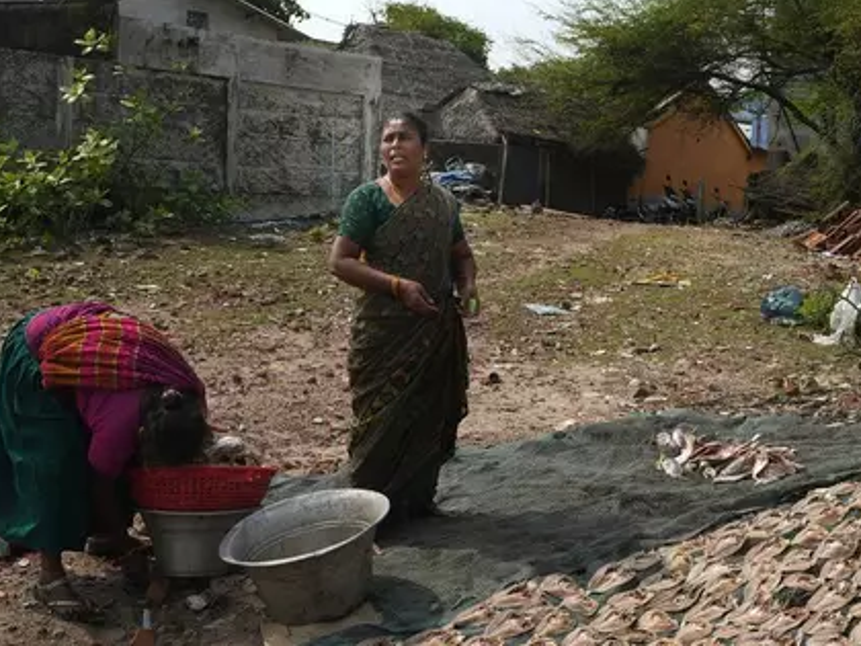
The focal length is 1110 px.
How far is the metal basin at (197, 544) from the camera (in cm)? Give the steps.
Edges: (140, 513), (252, 512)
Actual span ≈ 36.5 cm
Apparent span = sqrt((252 - 140)^2 + (513 - 512)^2) = 112 px
Distance from the camera = focal length * actual span / apparent span = 1110 * 36.5 / 112 = 361.7 cm
